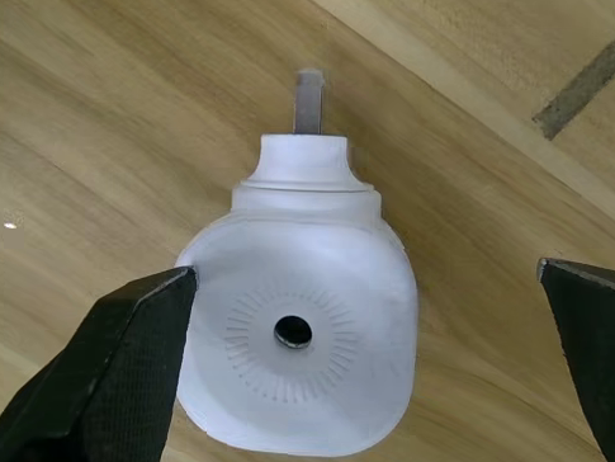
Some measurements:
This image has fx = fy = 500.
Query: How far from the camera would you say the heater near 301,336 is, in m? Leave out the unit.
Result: 0.105
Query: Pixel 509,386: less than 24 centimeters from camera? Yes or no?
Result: yes
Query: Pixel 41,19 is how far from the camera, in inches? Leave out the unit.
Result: 5.3
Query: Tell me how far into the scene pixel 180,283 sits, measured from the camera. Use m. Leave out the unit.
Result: 0.091
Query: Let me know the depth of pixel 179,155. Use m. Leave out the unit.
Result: 0.141
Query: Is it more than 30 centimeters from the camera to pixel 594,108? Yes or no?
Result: no
